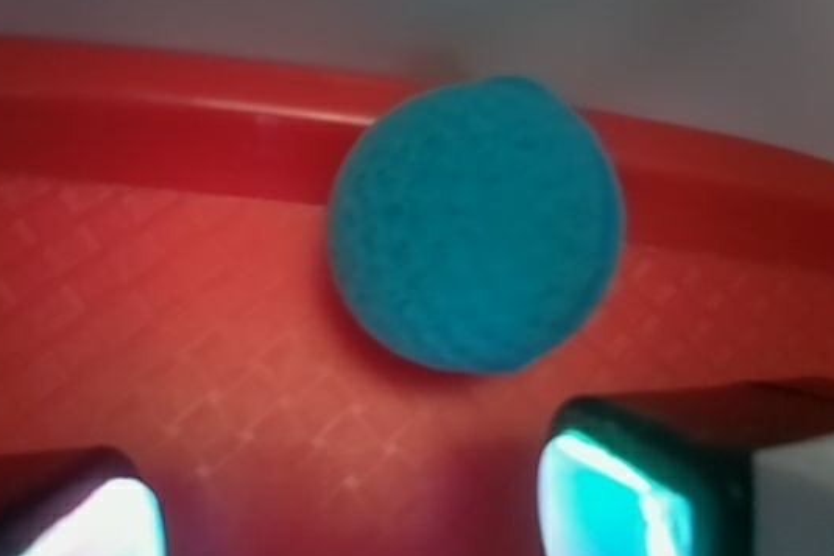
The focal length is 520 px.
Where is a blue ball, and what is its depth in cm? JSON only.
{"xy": [477, 225], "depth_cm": 5.8}
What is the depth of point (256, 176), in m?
0.089
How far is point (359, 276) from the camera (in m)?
0.065
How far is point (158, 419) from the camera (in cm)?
8.0
